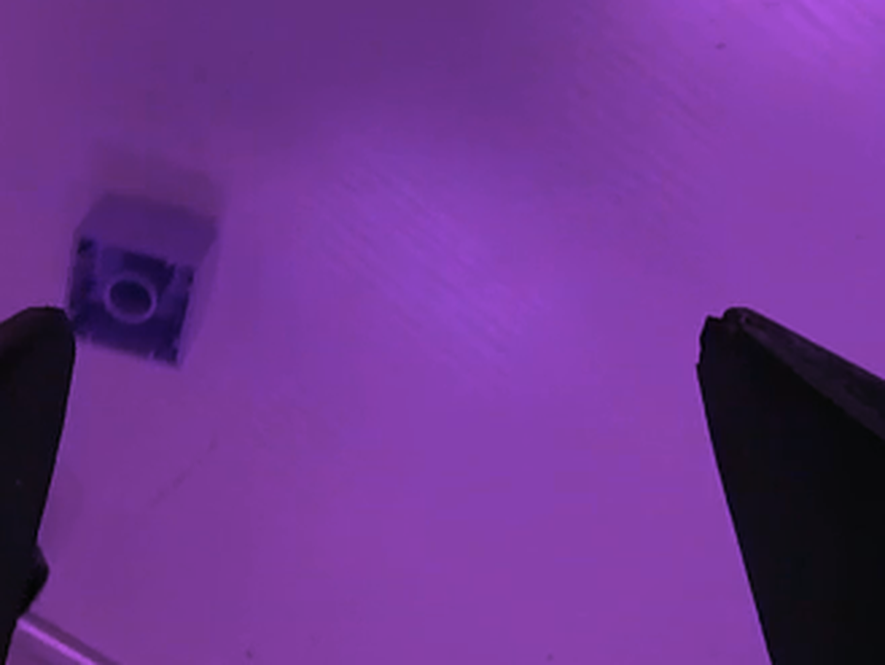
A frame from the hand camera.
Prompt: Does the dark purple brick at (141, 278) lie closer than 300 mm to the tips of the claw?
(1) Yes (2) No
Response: (1) Yes

